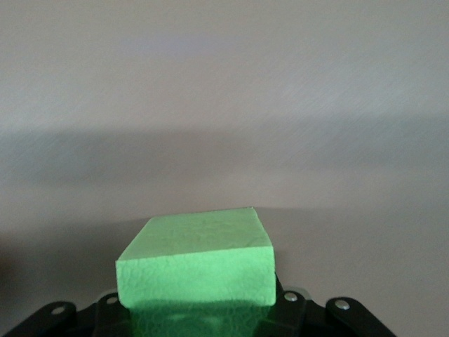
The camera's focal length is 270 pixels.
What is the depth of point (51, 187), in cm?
15.9
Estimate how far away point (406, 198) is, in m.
0.165
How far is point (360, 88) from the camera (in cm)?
15.4
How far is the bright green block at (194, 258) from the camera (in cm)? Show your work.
True span ≈ 5.9 cm
Opposite edges: (117, 260), (273, 256)
Span in pixels = √((273 - 117)² + (260 - 256)²) = 156 px
Distance from the camera = focal length × true span / span in pixels = 270 × 5.9 / 156 = 10.2 cm
